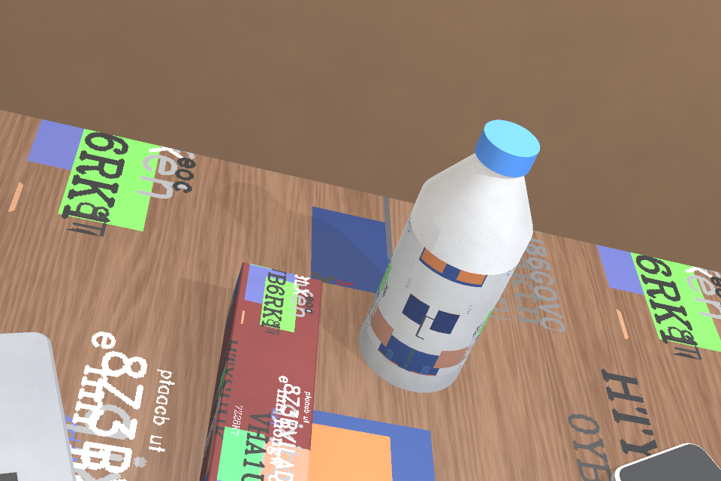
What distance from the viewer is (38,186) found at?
63.1 centimetres

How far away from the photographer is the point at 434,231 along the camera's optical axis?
53.4 centimetres

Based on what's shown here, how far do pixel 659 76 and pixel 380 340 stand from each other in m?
0.30

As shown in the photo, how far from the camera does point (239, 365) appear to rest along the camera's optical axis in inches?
20.29

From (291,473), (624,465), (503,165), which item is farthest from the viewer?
(624,465)

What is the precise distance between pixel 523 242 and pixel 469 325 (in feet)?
0.19

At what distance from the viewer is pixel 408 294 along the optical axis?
0.56 metres

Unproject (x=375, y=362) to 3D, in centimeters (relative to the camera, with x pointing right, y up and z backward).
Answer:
(0.9, -7.0, -59.6)

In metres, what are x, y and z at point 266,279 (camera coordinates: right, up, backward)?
(-0.051, -0.021, -0.567)

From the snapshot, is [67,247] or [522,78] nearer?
[67,247]

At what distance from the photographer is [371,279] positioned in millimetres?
659

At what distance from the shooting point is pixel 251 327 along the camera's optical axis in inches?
21.16

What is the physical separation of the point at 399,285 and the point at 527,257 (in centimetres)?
18.8

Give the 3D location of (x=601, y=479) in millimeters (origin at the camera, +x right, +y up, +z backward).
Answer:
(136, -135, -589)

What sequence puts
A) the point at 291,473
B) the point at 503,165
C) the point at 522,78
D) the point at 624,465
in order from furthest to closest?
1. the point at 522,78
2. the point at 624,465
3. the point at 503,165
4. the point at 291,473

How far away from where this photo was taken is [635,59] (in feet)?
2.36

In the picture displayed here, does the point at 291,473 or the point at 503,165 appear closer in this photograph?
the point at 291,473

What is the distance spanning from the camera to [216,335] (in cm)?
58.4

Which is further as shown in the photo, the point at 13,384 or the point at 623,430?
the point at 623,430

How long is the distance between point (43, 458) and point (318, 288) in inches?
6.78

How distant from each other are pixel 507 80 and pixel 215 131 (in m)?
0.21

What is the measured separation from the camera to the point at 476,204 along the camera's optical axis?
1.721ft

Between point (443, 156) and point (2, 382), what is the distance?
0.38 m
